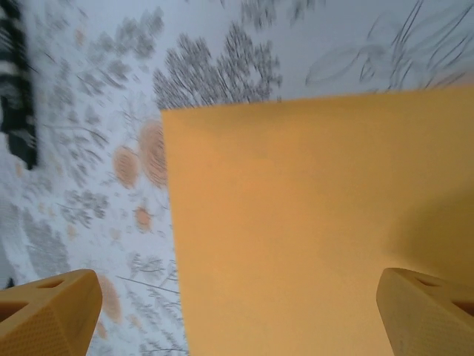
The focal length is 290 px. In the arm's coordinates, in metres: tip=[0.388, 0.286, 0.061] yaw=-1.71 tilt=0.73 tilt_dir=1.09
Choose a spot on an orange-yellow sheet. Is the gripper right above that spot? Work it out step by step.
Orange-yellow sheet: pixel (301, 196)
Where the gripper would land: (303, 239)
Offset right in the image ≈ -0.002 m
Offset up in the image ≈ 0.019 m
Image right, in the arm's axes = (cos(yaw), sin(yaw)) = (cos(-1.71), sin(-1.71)) = (-0.139, -0.990)
Image up, in the arm's axes = (-sin(yaw), cos(yaw)) = (0.990, -0.139)
Move = offset right × image right + offset up × image up = -0.002 × (-0.139, -0.990) + 0.019 × (0.990, -0.139) = (0.019, -0.001) m
Target = tip + move = (0.388, 0.286) + (0.019, -0.001) = (0.407, 0.285) m
Distance to move = √(0.019² + (-0.001)²) = 0.019 m
Lined up (within 0.02 m)? 0.019 < 0.02, so yes
